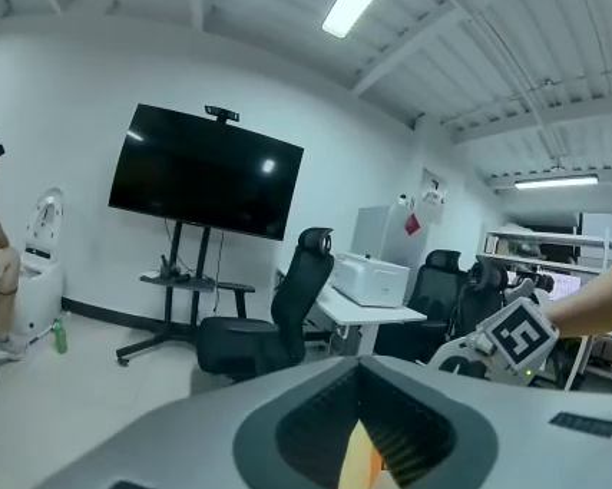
For pixel <237, 165> and pixel <263, 245>, whose distance to the camera is larger? pixel <263, 245>
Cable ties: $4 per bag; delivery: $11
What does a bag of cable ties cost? $4 per bag
Find the real distance, not the image one, between pixel <347, 220> and the black screen at <204, 168>. I need it in m. 1.93 m
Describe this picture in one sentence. A wide-angle view of a white-walled room with a large screen on a wheeled stand, black office chairs, a white desk with a white machine on it, and a toilet at the left.
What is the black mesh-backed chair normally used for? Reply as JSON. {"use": "sitting"}
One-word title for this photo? Office
the depth at pixel <347, 220>, in m? 3.07 m
